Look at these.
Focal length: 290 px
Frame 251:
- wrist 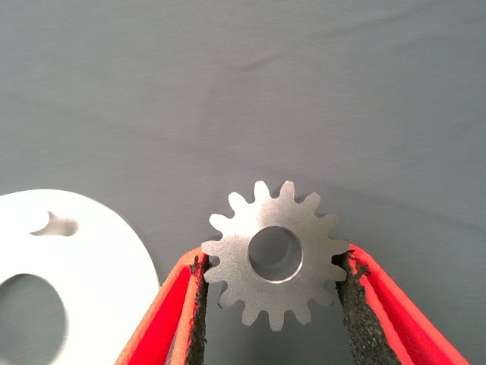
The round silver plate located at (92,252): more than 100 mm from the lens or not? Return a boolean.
true

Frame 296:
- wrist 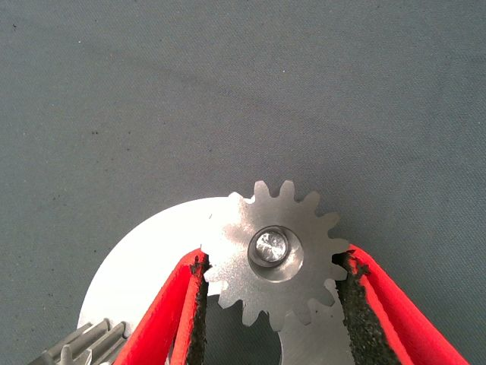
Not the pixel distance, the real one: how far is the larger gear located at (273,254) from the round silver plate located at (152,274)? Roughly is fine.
That's roughly 77 mm.

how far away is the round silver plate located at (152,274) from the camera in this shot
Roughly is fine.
The round silver plate located at (152,274) sits about 136 mm away.

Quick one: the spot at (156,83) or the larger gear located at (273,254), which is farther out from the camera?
Probably the spot at (156,83).

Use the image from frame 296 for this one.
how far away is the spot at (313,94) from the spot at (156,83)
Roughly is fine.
Close to 80 mm.

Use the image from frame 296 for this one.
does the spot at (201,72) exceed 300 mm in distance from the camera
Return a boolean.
false

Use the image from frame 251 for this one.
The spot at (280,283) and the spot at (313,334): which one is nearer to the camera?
That would be the spot at (280,283).

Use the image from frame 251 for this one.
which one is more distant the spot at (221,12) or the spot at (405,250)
The spot at (221,12) sits farther back.

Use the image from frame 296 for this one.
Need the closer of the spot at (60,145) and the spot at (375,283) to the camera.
The spot at (375,283) sits closer.

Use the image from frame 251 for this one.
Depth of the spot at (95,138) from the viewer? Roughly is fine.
About 175 mm.

